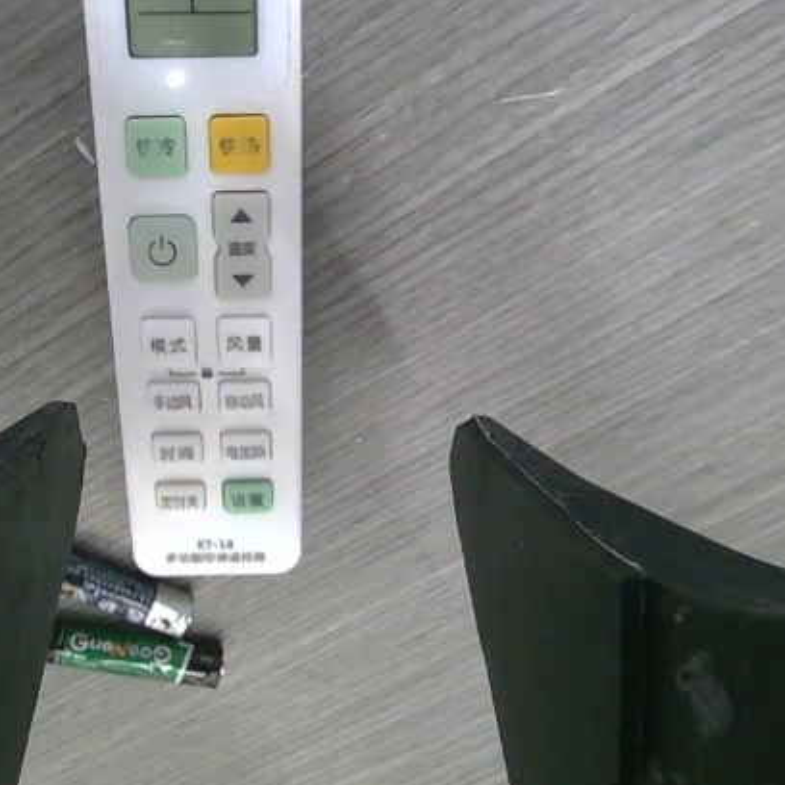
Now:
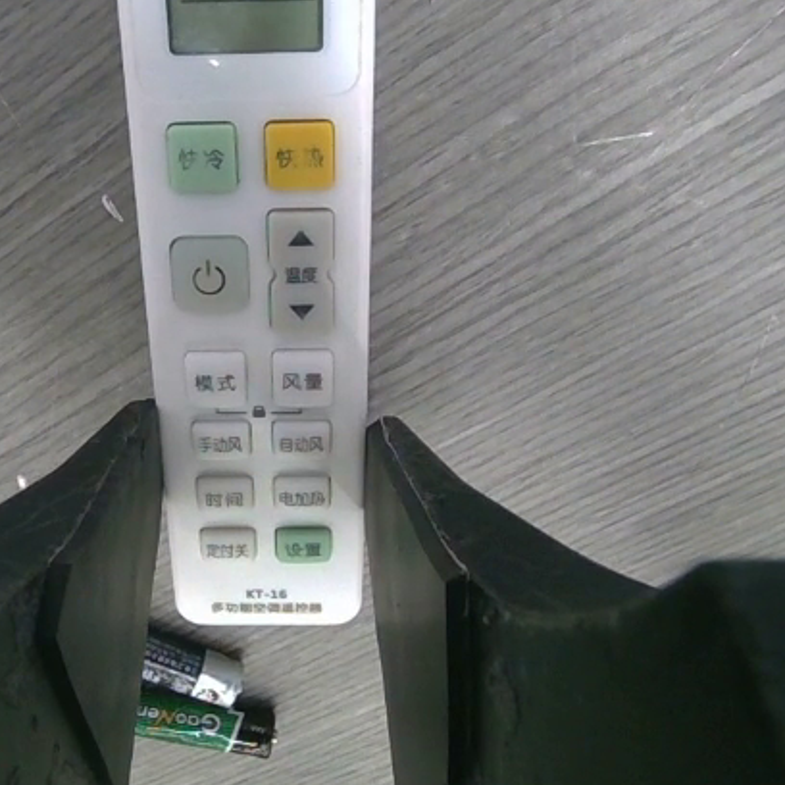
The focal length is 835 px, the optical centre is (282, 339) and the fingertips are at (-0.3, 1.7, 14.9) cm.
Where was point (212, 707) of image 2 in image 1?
[164, 637]
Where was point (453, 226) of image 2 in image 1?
[389, 171]
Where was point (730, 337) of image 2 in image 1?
[625, 275]
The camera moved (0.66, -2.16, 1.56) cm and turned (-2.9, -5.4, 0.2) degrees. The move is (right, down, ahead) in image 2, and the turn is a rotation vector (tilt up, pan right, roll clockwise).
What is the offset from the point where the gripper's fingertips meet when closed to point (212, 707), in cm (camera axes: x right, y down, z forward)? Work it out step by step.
Same point in image 1: (164, 637)
Lens distortion: small
Corrected for the turn = (164, 637) rotated by (2.9, 5.4, -0.2) degrees = (246, 588)
Disparity in y = 588 − 707 = -119 px
Pixels from centre = 588 − 339 = 249 px
Depth = (focal length × move down − pixels from centre × move ahead) / disparity = (835 × (-2.16) − 249 × 1.56) / (-119) = (-1803.6 − 388.44) / (-119) = -2192.04 / (-119) = 18.4 cm
Right of the camera = (x − centre x) × depth / focal length = (212 − 282) × 18.4 / 835 = -1.5 cm
Down from the camera = (y − centre y) × depth / focal length = (707 − 339) × 18.4 / 835 = 8.1 cm
Offset = (right, down, depth) − fingertips = (-1.5, 8.1, 18.4) − (-0.3, 1.7, 14.9) = (-1.2, 6.4, 3.5) cm
Would the fingertips close on that exact spot? no
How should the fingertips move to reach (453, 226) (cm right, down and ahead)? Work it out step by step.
Same point in image 1: (389, 171)
Lens distortion: small
Corrected for the turn = (389, 171) rotated by (2.9, 5.4, -0.2) degrees = (471, 123)
Disparity in y = 123 − 226 = -103 px
Pixels from centre = 123 − 339 = -216 px
Depth = (focal length × move down − pixels from centre × move ahead) / disparity = (835 × (-2.16) − (-216) × 1.56) / (-103) = (-1803.6 − (-336.96)) / (-103) = -1466.64 / (-103) = 14.2 cm
Right of the camera = (x − centre x) × depth / focal length = (453 − 282) × 14.2 / 835 = 2.9 cm
Down from the camera = (y − centre y) × depth / focal length = (226 − 339) × 14.2 / 835 = -1.9 cm
Offset = (right, down, depth) − fingertips = (2.9, -1.9, 14.2) − (-0.3, 1.7, 14.9) = (3.2, -3.6, -0.7) cm
Would the fingertips close on that exact spot? no
